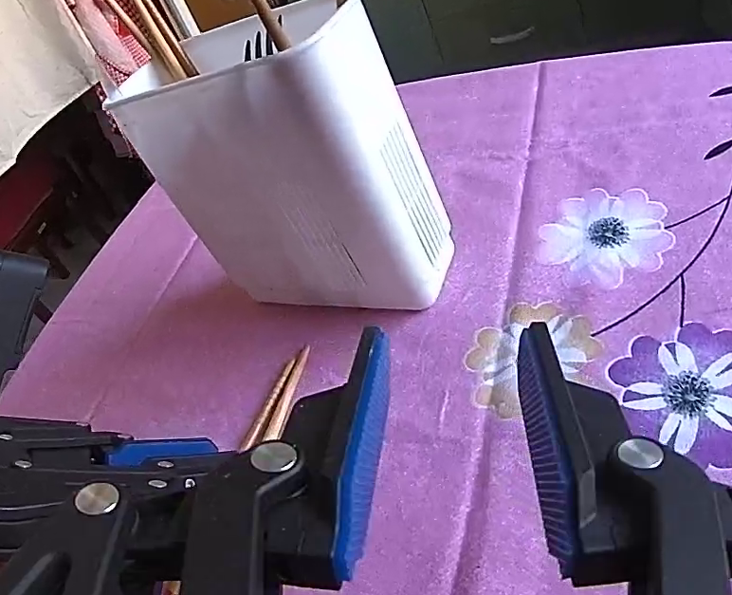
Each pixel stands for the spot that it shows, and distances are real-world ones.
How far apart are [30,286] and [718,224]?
1.009 ft

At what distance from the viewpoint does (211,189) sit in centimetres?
28.9

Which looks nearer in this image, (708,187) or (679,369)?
(679,369)

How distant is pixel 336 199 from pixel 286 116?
47mm

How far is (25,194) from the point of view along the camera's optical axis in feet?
5.526

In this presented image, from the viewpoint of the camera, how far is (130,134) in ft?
0.914

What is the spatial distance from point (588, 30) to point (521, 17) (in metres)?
0.227

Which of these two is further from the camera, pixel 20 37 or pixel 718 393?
pixel 20 37

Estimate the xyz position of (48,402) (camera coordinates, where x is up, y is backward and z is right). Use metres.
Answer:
(-0.088, -0.397, -0.244)

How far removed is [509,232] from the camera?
1.053 ft

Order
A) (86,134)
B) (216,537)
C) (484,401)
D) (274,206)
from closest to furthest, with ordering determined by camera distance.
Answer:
(216,537) < (484,401) < (274,206) < (86,134)

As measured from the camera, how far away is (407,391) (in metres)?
0.280

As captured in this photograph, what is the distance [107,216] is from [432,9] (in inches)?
62.45

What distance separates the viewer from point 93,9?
106.8cm

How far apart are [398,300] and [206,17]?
1.242 meters

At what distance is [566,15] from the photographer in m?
1.576

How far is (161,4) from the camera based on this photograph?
1.115 m

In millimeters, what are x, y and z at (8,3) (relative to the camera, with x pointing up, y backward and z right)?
(612, -1023, -847)

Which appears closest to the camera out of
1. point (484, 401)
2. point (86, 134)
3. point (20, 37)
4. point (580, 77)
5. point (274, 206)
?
point (484, 401)

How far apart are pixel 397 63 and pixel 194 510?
1.887 metres

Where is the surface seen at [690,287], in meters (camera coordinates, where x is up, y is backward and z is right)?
(0.001, -0.244, 0.151)

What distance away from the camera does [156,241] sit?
1.619 ft

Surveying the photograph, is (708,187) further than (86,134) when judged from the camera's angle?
No
